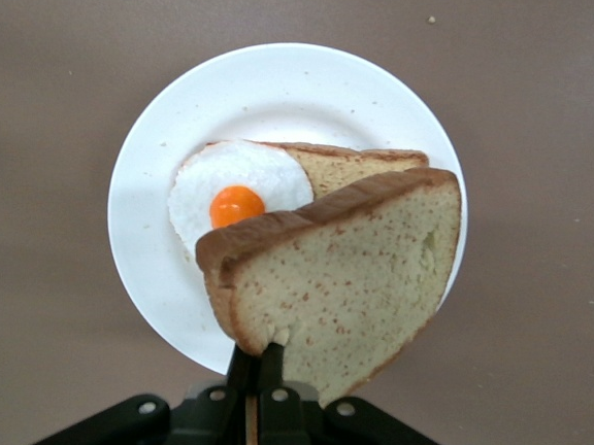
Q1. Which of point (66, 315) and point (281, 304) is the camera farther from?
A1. Point (66, 315)

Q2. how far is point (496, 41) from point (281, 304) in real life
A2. 22.4cm

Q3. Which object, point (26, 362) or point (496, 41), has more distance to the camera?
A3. Point (26, 362)

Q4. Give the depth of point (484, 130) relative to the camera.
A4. 26.8cm

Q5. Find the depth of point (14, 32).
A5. 24.7cm

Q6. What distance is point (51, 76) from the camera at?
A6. 25.4cm

